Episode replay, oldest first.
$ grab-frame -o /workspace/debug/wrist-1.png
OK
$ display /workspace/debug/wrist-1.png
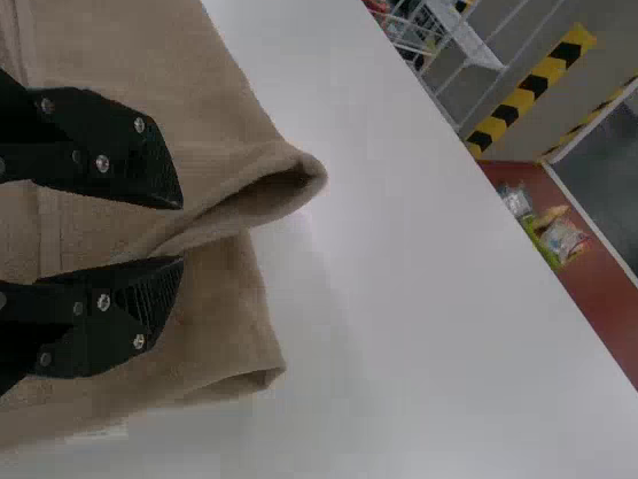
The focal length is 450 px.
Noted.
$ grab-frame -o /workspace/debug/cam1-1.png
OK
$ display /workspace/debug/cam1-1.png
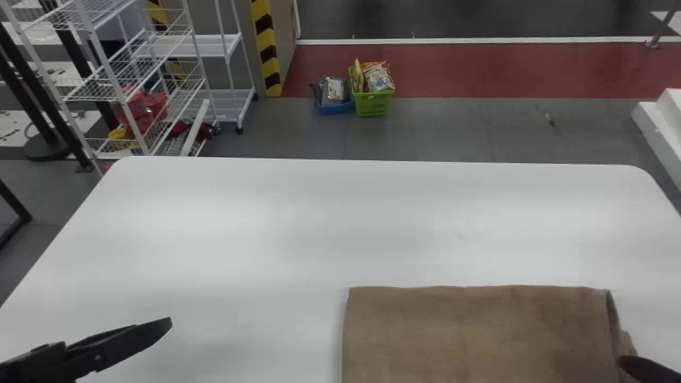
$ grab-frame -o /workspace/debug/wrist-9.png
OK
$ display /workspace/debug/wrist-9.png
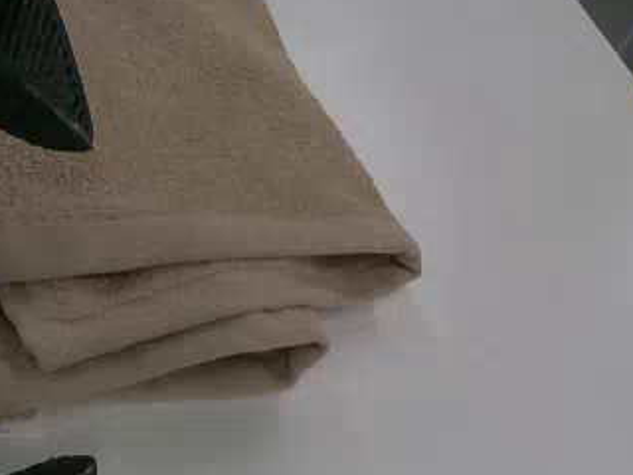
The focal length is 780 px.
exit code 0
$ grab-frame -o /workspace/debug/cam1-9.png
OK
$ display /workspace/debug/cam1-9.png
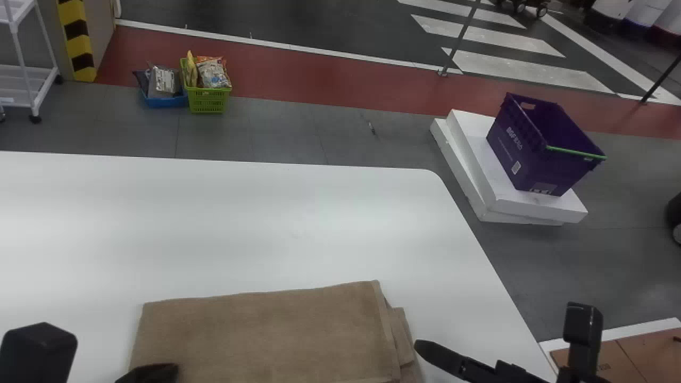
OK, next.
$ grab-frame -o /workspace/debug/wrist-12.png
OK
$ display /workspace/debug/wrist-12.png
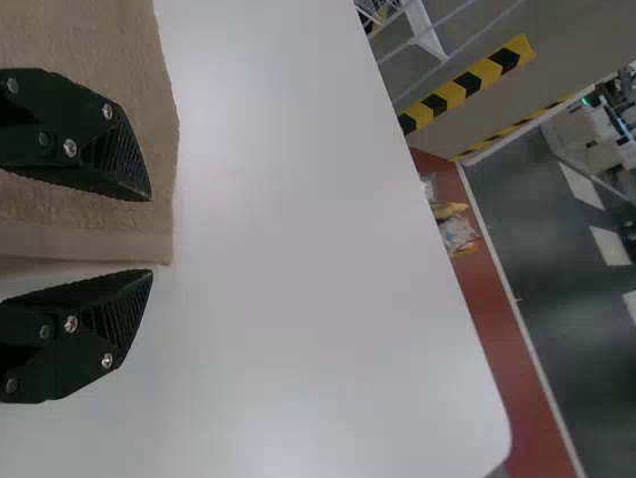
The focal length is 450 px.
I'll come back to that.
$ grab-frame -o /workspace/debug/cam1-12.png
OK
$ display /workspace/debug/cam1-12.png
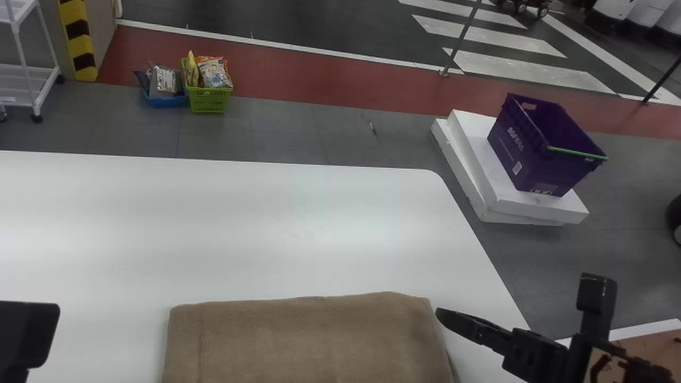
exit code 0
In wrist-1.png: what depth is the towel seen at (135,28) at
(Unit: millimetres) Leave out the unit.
388
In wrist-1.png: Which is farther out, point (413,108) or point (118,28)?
point (413,108)
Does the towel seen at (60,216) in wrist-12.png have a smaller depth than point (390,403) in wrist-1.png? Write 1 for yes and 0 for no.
1
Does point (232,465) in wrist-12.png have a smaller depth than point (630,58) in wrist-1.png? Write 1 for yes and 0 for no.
1
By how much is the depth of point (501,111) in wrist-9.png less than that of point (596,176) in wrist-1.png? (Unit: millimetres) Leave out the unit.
2869
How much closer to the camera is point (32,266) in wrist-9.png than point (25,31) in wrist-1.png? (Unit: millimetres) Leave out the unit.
104
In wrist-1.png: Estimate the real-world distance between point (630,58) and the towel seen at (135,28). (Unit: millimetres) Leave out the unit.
2597
